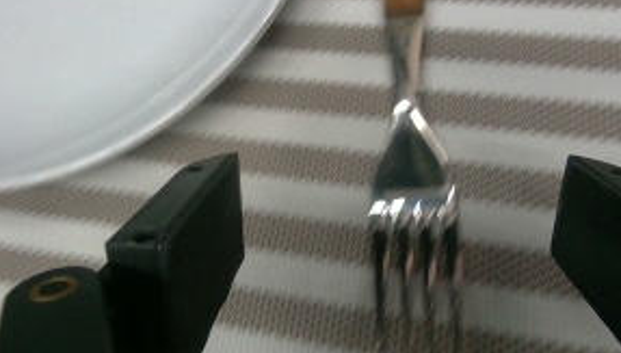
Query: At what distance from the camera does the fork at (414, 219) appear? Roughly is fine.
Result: 0.13 m.
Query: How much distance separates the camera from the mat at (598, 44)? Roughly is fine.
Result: 0.14 m.
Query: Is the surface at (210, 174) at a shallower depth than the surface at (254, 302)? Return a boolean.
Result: True
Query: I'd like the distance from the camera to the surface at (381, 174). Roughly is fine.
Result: 0.14 m.
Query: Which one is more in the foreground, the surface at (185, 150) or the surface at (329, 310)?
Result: The surface at (329, 310).
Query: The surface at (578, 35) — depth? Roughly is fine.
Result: 0.14 m.
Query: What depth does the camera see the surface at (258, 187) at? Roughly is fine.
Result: 0.15 m.
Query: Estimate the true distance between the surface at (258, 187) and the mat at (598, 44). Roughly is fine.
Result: 0.11 m.
